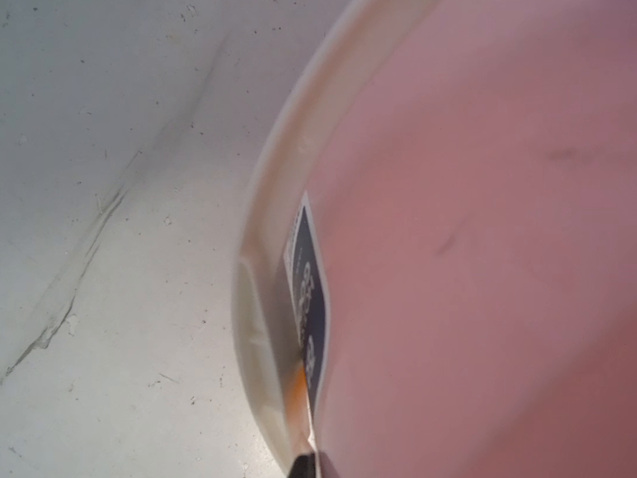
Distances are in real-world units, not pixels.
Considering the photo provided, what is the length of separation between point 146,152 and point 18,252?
0.087 meters

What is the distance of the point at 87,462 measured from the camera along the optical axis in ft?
0.793

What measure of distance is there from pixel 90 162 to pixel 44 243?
50mm

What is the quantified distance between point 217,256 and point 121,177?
0.220 ft

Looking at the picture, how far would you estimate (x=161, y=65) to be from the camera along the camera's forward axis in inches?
9.28

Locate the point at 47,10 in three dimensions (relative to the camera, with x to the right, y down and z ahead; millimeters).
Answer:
(-145, -115, 230)

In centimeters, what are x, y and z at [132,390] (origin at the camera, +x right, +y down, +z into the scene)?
(-11.0, 8.5, 24.2)

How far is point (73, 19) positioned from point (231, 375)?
208mm

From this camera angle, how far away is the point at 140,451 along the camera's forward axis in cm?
24.4

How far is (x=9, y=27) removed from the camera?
22.9cm

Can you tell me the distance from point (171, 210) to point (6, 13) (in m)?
0.126

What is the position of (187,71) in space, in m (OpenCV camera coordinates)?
(-0.074, -0.089, 0.237)

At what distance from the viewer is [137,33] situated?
0.768 ft

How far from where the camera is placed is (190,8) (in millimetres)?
236

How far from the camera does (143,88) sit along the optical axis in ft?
0.773

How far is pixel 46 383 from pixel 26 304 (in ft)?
0.145

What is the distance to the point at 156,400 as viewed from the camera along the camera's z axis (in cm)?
24.3

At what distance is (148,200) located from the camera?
23.8cm
